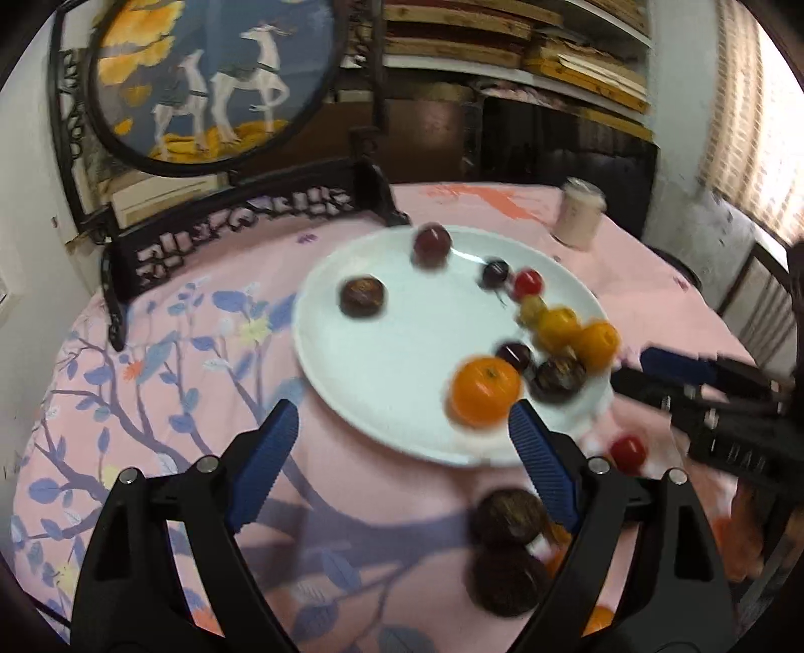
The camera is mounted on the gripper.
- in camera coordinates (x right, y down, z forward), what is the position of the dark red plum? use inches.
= (1.1, -2.8, 11.5)
